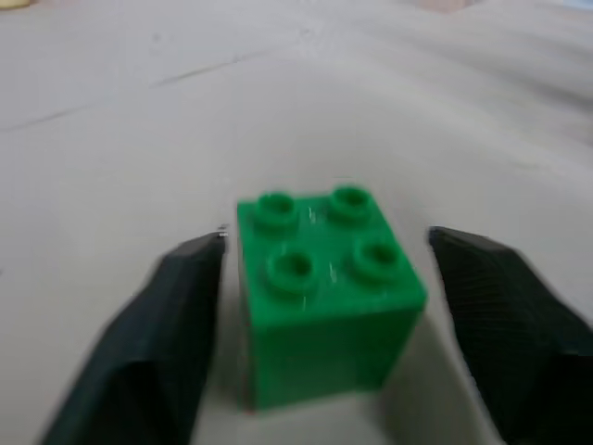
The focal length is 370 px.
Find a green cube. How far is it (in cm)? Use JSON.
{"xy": [324, 286], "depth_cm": 7.0}
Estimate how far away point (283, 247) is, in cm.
7.2
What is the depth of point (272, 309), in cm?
6.6
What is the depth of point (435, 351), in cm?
8.9
